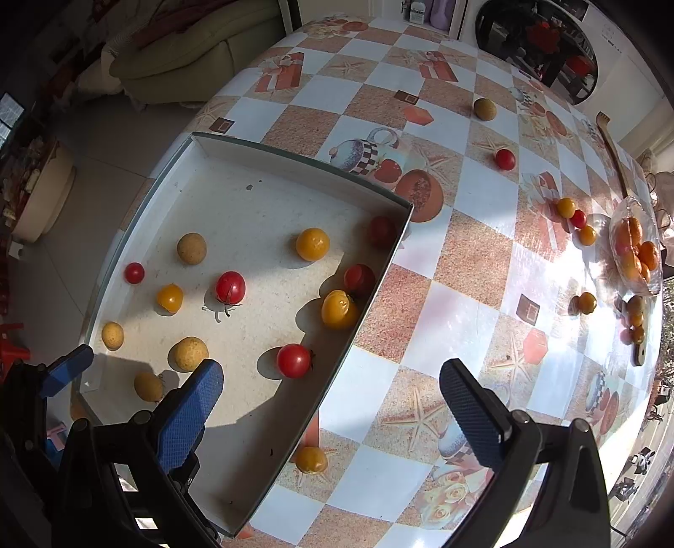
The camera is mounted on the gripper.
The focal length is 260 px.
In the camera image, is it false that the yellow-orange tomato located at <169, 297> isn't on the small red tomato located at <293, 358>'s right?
No
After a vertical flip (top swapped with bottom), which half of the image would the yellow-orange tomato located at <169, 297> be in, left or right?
Left
